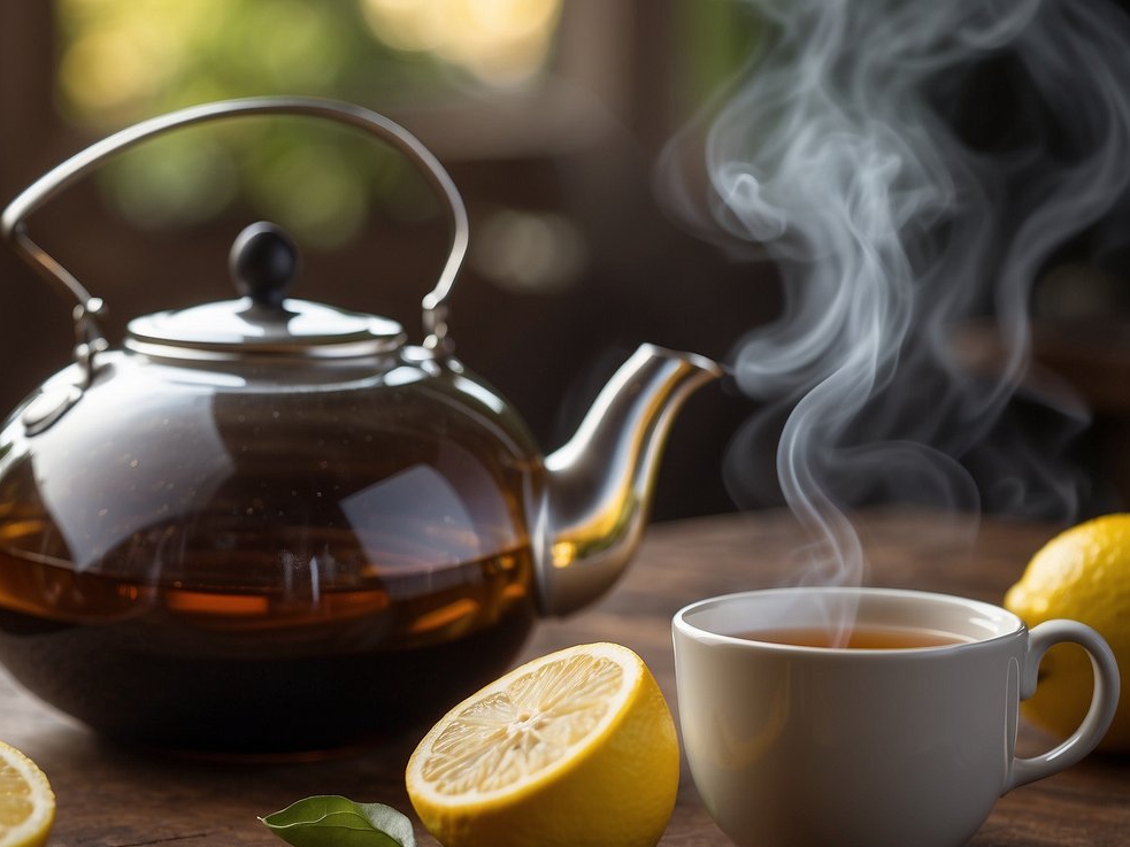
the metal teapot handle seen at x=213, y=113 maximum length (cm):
13
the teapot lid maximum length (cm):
8
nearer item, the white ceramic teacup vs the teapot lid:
white ceramic teacup
